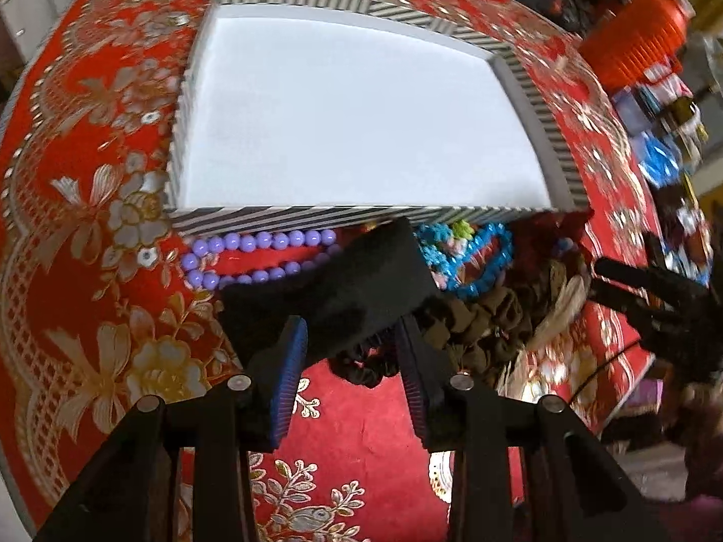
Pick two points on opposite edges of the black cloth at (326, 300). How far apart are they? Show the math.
Actual size ~ 4.2 cm
Edge pixels: (314, 269), (347, 350)
Apparent size = sqrt((347 - 314)**2 + (350 - 269)**2) = 87 px
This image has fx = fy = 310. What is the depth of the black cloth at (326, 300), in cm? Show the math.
Distance from the camera = focal length * actual size / apparent size = 310 * 4.2 / 87 = 15.0 cm
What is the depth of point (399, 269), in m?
0.155
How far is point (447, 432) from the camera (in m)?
0.065
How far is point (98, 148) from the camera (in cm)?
15.4
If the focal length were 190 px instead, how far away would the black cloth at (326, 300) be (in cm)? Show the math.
Distance from the camera = focal length * actual size / apparent size = 190 * 4.2 / 87 = 9.2 cm
